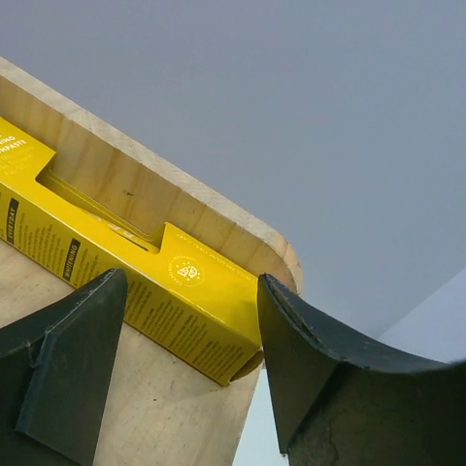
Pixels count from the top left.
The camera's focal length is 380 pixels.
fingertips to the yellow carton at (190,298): 0.3 inches.
